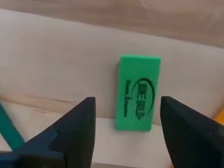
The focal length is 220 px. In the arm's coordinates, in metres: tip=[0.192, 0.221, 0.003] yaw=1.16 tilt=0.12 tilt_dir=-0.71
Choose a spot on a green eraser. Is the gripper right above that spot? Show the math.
Green eraser: pixel (137, 92)
Going straight down, the gripper lands at: (131, 96)
Error right in the picture ~ 0.004 m
Error up in the picture ~ 0.002 m
Picture right, in the arm's axes = (cos(yaw), sin(yaw)) = (cos(1.16), sin(1.16)) = (0.399, 0.917)
Picture up, in the arm's axes = (-sin(yaw), cos(yaw)) = (-0.917, 0.399)
Move = error right * picture right + error up * picture up = 0.004 * (0.399, 0.917) + 0.002 * (-0.917, 0.399) = (0.000, 0.004) m
New position = tip + move = (0.192, 0.221) + (0.000, 0.004) = (0.192, 0.225) m
Length of the move = sqrt(0.000**2 + 0.004**2) = 0.004 m
Lined up (within 0.02 m)? 0.004 < 0.02, so yes
